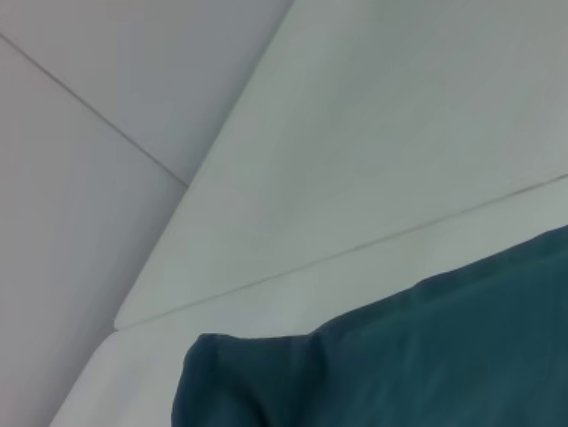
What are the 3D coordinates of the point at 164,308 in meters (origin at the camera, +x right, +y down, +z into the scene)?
(-0.113, 0.090, 0.856)

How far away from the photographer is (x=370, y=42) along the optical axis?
87.7 centimetres

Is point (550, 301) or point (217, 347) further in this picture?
point (217, 347)

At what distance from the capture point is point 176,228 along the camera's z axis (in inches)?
38.93

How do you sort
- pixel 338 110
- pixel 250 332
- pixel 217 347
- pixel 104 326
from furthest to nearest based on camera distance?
pixel 104 326 → pixel 338 110 → pixel 250 332 → pixel 217 347

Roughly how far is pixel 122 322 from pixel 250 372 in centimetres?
43.7

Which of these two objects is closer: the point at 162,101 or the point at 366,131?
the point at 366,131

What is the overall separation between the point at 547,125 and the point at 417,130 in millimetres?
149

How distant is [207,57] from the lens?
111.1 cm

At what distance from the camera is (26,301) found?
0.939 meters

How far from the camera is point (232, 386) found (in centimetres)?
51.3

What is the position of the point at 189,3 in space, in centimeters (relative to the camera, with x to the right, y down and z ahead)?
(-11.4, -25.4, 110.7)

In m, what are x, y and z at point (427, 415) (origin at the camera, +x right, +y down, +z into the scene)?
(0.072, 0.101, 0.447)

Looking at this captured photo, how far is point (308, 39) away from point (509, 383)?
700 millimetres

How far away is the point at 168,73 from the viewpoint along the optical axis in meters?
1.077

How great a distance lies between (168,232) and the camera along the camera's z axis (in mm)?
1005

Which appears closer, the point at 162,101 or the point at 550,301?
the point at 550,301

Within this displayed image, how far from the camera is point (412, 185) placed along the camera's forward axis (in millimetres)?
617

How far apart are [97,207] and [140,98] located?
14.1 cm

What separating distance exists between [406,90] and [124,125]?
1.352 ft

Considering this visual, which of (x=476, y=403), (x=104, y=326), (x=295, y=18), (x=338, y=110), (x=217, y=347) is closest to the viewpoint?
(x=476, y=403)

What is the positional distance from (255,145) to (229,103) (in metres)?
0.177

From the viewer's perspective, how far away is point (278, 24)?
1.181 m
